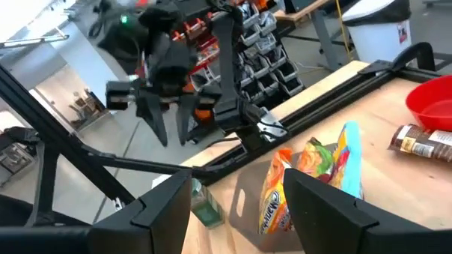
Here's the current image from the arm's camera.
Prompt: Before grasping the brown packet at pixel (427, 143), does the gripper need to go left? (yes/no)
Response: No

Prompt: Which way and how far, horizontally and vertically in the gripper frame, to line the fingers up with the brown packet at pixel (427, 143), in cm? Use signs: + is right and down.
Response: 31.4, 8.2

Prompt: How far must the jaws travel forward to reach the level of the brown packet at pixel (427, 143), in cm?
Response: 24.3

